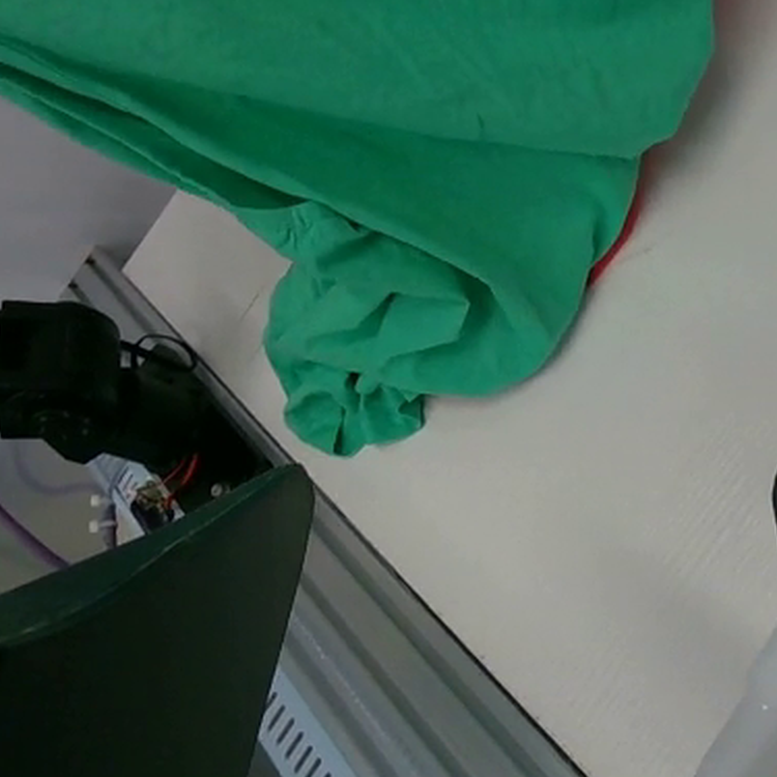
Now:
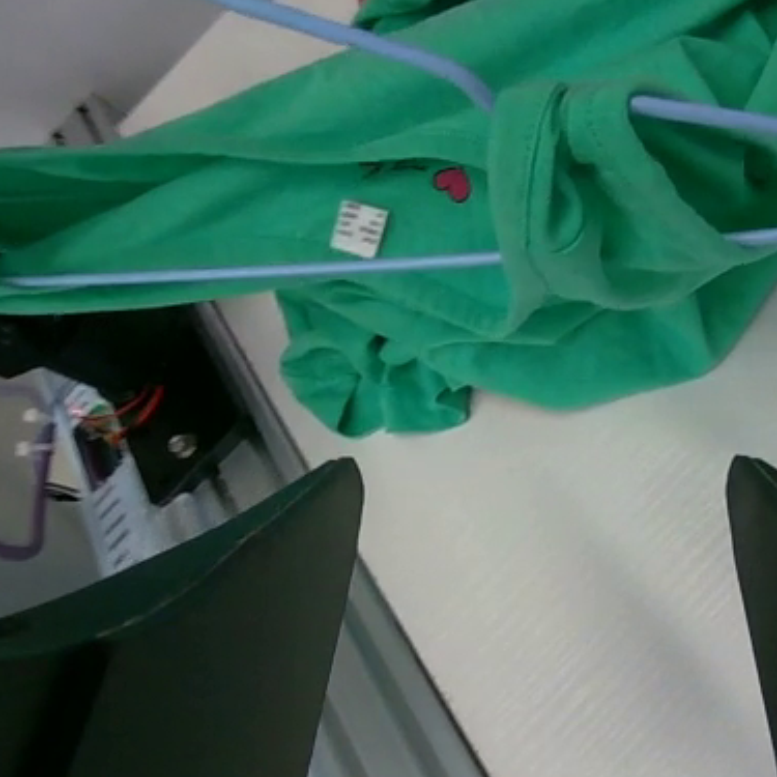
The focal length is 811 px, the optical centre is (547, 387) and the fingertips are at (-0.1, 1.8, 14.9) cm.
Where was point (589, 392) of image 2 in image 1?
[498, 380]
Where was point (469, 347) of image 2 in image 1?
[407, 360]
